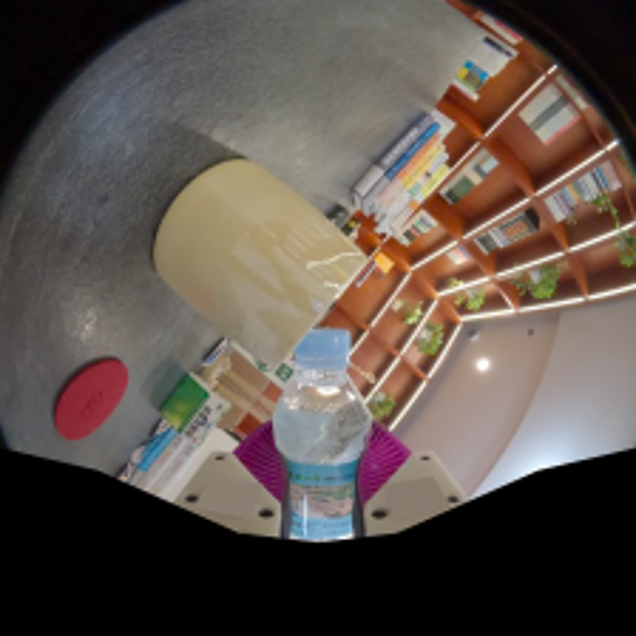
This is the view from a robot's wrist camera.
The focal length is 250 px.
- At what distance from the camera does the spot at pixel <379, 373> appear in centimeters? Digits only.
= 243.6
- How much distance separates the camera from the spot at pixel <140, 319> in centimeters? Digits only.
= 13.1
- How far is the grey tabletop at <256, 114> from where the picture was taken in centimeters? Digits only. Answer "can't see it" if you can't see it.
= 8.8
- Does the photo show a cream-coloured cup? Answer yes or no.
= Yes.
